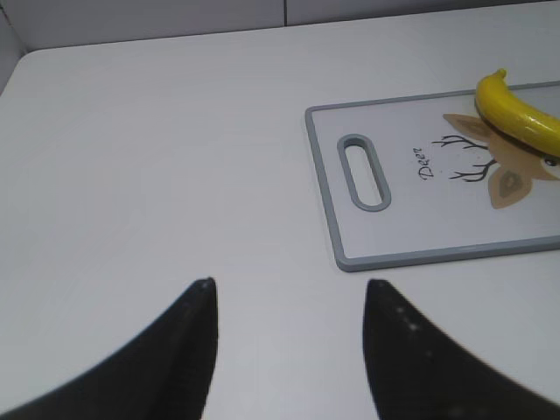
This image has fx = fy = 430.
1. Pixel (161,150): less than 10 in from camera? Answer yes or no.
No
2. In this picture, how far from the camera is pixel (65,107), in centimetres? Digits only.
55.1
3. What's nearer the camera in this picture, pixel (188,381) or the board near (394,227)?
pixel (188,381)
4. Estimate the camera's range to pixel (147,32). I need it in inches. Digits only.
25.2
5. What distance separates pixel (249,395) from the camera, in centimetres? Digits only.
32.0
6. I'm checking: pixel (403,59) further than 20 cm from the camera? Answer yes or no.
Yes
